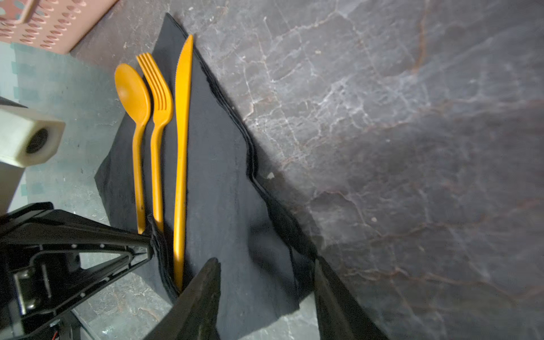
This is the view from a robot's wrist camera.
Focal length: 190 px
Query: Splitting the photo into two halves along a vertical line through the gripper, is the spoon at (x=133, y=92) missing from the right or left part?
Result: right
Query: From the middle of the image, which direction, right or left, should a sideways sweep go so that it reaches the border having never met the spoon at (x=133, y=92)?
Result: right
